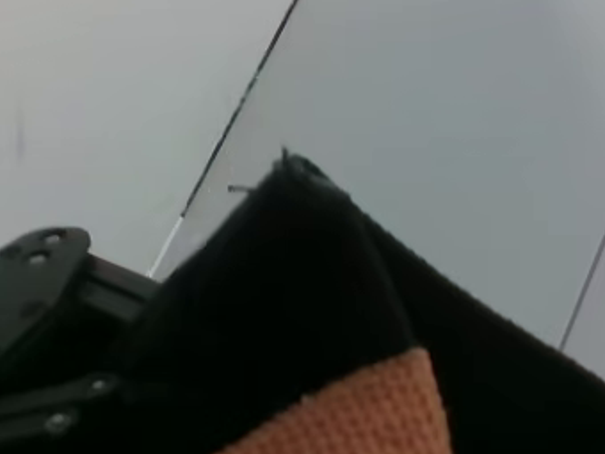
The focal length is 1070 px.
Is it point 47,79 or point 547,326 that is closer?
point 547,326

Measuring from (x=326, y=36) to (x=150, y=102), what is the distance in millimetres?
173

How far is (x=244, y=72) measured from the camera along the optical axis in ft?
3.474

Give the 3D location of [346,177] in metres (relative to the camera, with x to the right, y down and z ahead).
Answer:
(0.037, -0.042, 0.915)

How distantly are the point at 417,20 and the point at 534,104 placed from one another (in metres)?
0.167

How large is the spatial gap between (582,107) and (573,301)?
0.157 meters

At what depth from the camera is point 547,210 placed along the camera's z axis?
30.32 inches

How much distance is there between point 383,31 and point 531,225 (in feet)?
0.900

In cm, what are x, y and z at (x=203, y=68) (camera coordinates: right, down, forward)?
(-9.3, -14.9, 102.8)

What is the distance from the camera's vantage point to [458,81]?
88.3 cm

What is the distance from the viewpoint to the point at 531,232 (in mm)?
771

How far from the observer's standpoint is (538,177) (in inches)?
31.06

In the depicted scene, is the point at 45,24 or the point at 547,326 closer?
the point at 547,326

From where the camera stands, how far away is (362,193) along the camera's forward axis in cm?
89.4

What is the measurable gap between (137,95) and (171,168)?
7.5cm

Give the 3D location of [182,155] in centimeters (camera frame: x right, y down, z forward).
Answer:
(-11.3, -6.7, 102.2)

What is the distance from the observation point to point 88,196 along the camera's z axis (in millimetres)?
961

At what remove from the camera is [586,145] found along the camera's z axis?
776 millimetres

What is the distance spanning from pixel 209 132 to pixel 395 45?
206mm

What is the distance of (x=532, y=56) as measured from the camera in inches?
33.28
